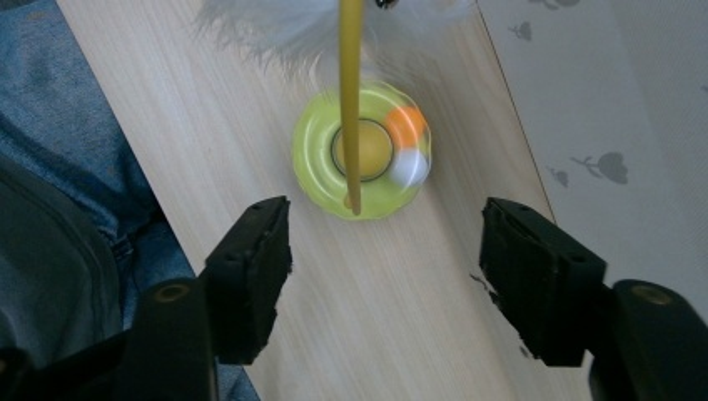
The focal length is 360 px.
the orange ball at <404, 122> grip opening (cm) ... 2.4
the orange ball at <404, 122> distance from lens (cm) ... 21.1
